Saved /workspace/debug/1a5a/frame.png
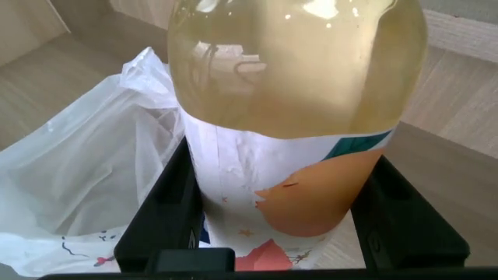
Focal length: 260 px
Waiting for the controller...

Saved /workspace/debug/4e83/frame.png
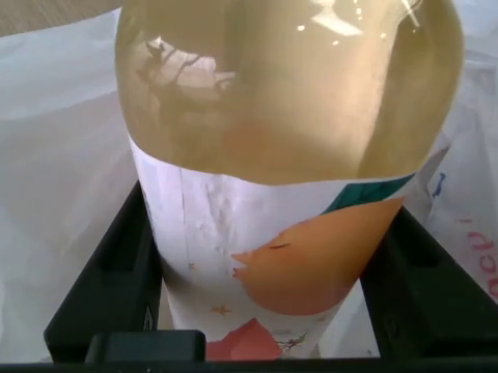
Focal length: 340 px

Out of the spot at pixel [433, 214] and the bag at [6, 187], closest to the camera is the bag at [6, 187].
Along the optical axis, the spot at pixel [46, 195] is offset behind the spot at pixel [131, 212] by 5 centimeters.
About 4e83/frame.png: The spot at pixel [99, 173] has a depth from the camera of 16 centimeters.
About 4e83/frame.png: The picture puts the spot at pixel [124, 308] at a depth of 7 centimeters.
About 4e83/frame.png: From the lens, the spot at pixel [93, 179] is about 15 centimeters away.
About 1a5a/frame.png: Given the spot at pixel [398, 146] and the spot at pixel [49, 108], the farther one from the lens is the spot at pixel [49, 108].
